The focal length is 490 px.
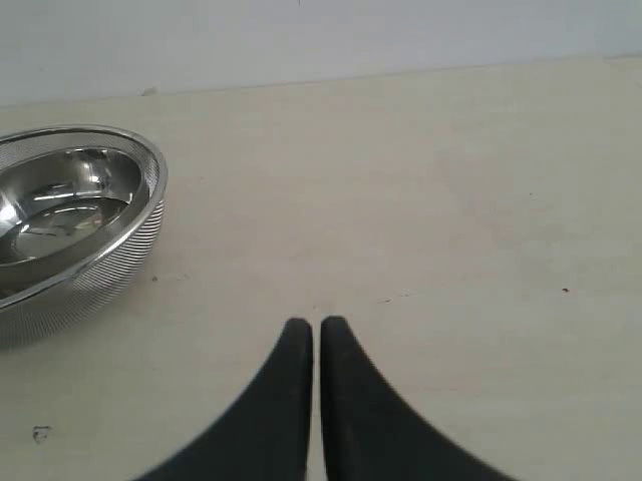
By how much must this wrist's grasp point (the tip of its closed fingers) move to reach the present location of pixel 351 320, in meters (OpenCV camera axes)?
(0.021, 0.034, 0.200)

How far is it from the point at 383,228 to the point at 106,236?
20.3cm

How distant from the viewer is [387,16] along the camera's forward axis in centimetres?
61.5

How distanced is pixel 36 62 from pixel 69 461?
1.828 ft

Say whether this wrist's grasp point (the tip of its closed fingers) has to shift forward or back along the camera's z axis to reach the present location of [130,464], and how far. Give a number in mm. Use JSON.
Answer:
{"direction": "forward", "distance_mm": 133}

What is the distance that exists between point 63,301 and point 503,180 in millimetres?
353

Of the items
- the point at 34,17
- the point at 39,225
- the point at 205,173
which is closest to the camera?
the point at 39,225

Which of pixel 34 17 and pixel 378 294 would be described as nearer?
pixel 378 294

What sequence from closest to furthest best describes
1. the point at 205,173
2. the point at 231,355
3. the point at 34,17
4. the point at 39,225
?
the point at 231,355 → the point at 39,225 → the point at 205,173 → the point at 34,17

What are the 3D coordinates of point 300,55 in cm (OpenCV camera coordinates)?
(-2.5, -21.3, 64.6)

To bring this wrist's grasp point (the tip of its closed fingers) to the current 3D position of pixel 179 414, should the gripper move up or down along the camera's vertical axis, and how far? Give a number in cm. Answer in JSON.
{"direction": "down", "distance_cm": 7.6}

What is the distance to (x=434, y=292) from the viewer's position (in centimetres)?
33.4

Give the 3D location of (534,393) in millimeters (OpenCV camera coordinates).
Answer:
(116, 94, 270)

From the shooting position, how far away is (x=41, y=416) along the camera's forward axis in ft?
0.917

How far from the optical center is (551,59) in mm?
659

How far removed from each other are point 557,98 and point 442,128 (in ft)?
0.492

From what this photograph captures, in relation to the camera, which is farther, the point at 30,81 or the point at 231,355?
the point at 30,81

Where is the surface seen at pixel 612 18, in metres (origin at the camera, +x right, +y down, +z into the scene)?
(0.366, -0.251, 0.624)

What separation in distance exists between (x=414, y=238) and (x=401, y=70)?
355 millimetres

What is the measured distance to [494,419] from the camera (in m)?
0.259

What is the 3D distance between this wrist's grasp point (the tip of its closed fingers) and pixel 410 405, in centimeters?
17.1

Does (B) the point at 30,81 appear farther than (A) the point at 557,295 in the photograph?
Yes

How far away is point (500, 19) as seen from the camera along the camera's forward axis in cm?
62.1

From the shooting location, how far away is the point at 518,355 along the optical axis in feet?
0.951

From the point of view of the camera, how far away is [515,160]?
18.30 inches

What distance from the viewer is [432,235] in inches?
15.09

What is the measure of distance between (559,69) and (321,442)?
65.5 centimetres
